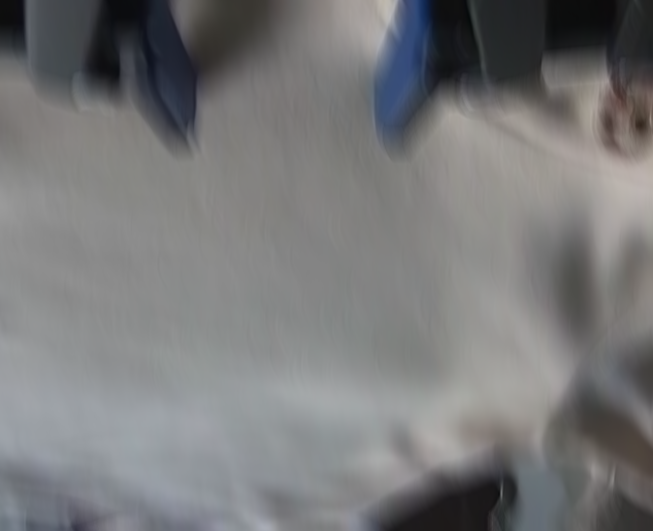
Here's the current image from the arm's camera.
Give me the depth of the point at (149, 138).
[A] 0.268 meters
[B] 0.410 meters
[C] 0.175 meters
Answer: [C] 0.175 meters
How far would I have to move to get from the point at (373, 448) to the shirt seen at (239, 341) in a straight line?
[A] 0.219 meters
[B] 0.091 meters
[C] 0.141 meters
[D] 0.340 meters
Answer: [B] 0.091 meters
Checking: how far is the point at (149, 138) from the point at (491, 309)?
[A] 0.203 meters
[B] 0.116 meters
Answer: [B] 0.116 meters
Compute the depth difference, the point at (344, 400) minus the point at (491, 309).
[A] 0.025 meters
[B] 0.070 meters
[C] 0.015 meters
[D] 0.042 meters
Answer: [D] 0.042 meters
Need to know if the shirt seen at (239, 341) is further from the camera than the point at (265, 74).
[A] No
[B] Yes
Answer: [B] Yes
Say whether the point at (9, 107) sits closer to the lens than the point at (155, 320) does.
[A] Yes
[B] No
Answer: [A] Yes
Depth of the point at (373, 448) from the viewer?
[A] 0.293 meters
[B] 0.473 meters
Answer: [A] 0.293 meters
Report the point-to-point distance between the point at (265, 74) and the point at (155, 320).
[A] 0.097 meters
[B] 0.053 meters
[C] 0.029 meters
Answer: [A] 0.097 meters
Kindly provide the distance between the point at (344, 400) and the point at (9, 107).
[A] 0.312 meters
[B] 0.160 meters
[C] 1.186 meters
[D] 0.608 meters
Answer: [B] 0.160 meters
